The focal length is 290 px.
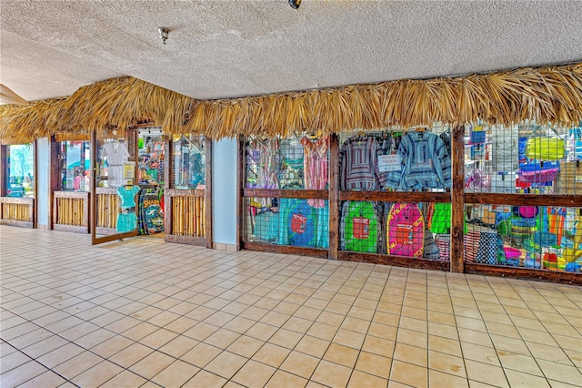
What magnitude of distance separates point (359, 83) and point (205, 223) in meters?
3.34

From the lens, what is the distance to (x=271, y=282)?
334cm

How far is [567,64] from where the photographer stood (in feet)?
10.1

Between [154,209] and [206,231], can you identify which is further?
[154,209]

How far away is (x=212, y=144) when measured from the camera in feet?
16.2

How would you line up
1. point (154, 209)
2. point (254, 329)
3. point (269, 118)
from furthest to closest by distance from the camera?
point (154, 209)
point (269, 118)
point (254, 329)

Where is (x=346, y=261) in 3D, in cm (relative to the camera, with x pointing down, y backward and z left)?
(98, -420, -81)

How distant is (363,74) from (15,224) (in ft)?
28.2

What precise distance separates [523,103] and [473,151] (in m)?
0.72

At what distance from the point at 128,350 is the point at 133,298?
97 centimetres

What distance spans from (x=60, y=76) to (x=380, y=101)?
495 centimetres

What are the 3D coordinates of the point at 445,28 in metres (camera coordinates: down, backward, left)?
(-1.37, -2.40, -1.28)

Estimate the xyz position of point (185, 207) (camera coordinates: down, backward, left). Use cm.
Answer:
(24, -523, 190)

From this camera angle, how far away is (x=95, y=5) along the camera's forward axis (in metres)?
2.08

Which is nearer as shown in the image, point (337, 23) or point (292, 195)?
point (337, 23)

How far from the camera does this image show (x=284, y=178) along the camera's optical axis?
468cm

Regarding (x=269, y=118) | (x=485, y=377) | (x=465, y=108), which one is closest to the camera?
(x=485, y=377)

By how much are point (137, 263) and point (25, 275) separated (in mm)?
1204

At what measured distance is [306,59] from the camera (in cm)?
305

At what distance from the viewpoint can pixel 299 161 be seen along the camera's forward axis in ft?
15.0

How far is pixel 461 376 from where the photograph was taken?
1.77 m

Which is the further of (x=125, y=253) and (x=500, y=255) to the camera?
(x=125, y=253)

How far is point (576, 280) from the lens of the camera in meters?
3.26
